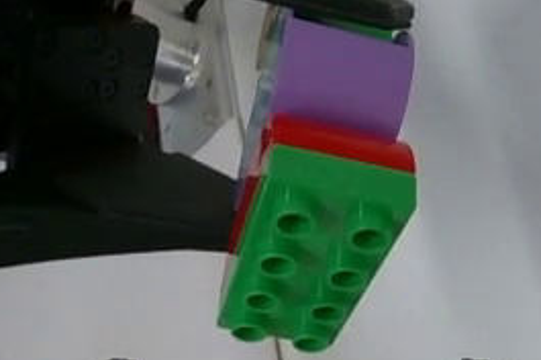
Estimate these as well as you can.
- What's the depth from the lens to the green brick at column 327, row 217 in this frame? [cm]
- Roughly 17.3 cm.
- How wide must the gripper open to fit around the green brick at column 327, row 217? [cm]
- Around 3.1 cm across.
